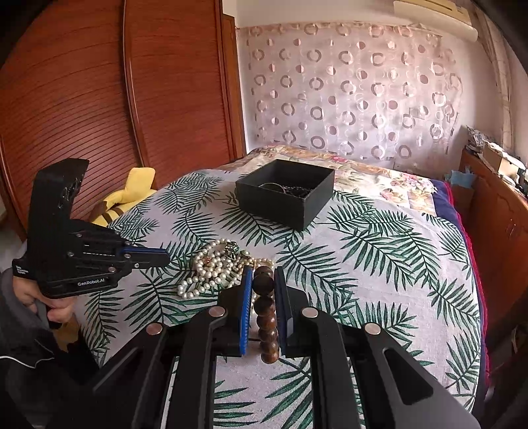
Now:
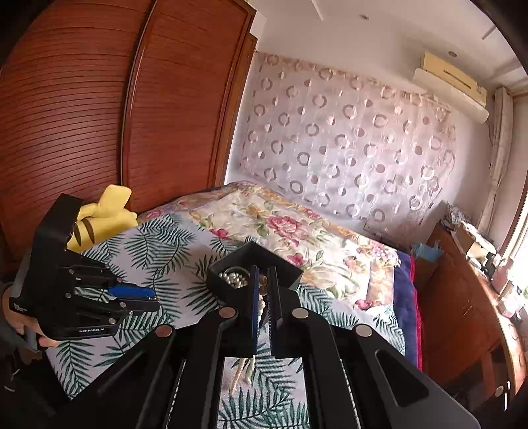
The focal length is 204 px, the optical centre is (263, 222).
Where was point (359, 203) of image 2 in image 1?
[382, 143]
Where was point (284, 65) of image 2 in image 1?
[268, 33]
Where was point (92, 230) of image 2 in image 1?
[122, 211]
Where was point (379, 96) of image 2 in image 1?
[368, 36]
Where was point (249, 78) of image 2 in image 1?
[240, 53]
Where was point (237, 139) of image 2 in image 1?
[247, 112]
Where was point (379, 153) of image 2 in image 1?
[387, 90]
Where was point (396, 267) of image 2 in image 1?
[434, 194]
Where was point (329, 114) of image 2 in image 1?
[328, 65]
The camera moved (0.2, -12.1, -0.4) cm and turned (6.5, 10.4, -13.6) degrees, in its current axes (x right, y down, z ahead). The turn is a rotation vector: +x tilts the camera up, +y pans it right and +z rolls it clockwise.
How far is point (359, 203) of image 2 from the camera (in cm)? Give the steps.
In image 1: (382, 143)
Lens distortion: too large to triangulate
Depth by eye ≈ 191.8 cm
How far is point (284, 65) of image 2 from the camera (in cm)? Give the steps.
In image 1: (268, 33)
Lens distortion: too large to triangulate
Depth by eye ≈ 171.1 cm
